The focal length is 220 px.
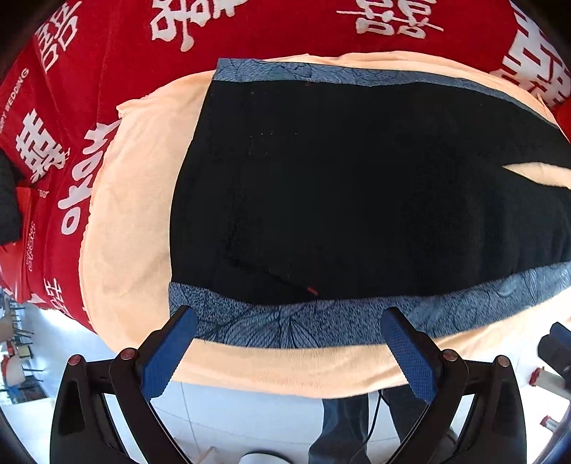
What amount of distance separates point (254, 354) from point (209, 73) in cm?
42.8

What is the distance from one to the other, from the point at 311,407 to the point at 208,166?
76.4 cm

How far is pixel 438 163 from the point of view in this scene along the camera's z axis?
17.9 cm

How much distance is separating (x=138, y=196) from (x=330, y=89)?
0.959 ft

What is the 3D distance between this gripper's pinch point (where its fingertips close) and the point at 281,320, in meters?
0.05

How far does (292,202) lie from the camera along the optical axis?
188mm

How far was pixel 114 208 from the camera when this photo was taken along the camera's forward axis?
24.6cm

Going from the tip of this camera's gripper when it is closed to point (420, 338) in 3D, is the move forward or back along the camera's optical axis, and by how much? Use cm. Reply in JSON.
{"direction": "back", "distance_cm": 5.7}

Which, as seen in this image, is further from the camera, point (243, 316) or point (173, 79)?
point (173, 79)

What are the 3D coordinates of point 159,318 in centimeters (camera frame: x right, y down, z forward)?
(-14.6, 8.6, 21.0)

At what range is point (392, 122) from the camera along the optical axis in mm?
206

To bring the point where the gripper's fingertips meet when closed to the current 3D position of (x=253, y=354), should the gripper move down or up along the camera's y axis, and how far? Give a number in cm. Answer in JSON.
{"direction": "down", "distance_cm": 7.6}

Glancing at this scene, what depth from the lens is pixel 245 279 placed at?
0.18 meters

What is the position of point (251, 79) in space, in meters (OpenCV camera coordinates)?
(-0.050, -0.225, 0.239)

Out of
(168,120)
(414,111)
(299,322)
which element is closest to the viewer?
(299,322)

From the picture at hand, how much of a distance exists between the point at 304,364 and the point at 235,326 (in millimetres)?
82

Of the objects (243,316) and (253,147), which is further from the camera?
(253,147)

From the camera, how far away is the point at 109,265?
0.758 feet

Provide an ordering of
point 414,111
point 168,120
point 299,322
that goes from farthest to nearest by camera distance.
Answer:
point 168,120
point 414,111
point 299,322

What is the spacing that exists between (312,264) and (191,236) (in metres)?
0.11

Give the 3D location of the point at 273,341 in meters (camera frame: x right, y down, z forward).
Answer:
(-0.011, 0.079, 0.165)

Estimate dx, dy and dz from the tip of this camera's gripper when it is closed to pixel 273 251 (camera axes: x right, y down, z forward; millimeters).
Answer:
(-12, -28, 49)

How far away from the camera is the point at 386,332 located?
3.82 inches

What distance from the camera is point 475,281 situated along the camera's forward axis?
0.15 m

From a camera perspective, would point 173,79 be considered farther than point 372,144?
Yes

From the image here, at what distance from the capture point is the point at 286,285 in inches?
6.94

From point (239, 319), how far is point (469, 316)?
0.704ft
